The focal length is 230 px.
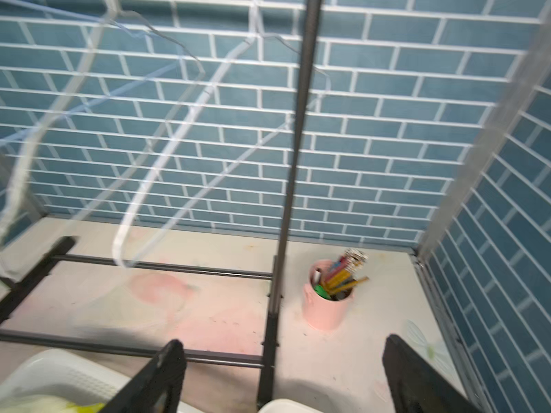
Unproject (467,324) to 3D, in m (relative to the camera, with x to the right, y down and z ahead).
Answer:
(0.442, 0.253, 0.518)

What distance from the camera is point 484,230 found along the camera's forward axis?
19.91 inches

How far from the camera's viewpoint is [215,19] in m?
0.448

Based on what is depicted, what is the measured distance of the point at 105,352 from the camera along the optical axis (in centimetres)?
45.2

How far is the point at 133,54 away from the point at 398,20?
51.8cm

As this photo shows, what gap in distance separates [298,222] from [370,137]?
0.947ft

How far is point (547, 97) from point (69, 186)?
115.0 centimetres

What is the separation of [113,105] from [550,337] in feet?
3.113

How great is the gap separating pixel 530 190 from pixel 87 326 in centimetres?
91.2

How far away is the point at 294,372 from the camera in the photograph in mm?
433

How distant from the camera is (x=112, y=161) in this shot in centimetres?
66.0

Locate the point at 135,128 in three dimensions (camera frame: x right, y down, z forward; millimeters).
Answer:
(-353, -182, 595)

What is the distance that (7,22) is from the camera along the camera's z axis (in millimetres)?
492

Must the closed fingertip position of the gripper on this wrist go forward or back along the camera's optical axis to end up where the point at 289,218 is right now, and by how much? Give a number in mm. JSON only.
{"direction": "forward", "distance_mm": 238}

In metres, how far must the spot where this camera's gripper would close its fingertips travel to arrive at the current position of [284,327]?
0.449

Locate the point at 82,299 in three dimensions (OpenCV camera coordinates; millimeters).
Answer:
(-447, 203, 536)

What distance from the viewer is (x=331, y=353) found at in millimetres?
461

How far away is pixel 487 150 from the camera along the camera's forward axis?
0.480 metres

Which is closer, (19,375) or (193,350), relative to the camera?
(19,375)

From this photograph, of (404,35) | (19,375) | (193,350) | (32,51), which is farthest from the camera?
(32,51)

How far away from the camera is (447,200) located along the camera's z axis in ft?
1.883

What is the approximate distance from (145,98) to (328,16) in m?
0.423

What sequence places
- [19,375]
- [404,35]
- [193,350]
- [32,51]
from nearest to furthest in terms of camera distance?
[19,375] → [404,35] → [193,350] → [32,51]

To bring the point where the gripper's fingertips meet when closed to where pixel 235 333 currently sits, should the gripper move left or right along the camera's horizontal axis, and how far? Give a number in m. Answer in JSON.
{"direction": "left", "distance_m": 0.087}

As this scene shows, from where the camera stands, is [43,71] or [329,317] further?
[43,71]

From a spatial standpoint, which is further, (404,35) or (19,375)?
(404,35)

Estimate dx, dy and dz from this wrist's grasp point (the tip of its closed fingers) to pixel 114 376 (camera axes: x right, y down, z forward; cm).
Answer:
(-23.7, 17.9, 24.1)
